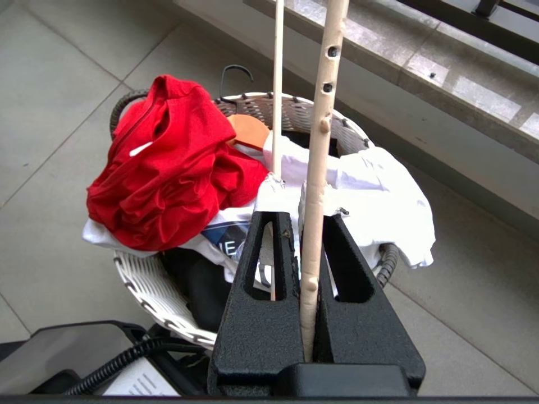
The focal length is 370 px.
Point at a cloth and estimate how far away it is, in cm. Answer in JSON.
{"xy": [177, 175], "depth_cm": 40.3}
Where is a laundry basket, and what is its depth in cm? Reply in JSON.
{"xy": [149, 284], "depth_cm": 50.5}
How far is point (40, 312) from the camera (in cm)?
85.9
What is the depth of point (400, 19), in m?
0.576
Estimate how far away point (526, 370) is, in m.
0.635
